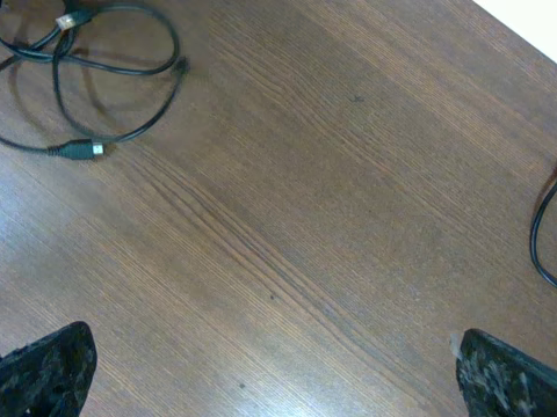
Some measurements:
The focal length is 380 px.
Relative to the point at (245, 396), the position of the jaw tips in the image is higher.
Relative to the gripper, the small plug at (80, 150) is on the left.
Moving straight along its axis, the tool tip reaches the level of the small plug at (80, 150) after 32.3 centimeters.
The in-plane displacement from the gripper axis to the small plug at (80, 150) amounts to 21.8 centimeters to the left and 4.1 centimeters down.
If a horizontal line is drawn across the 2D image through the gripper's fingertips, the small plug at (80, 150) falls above it.
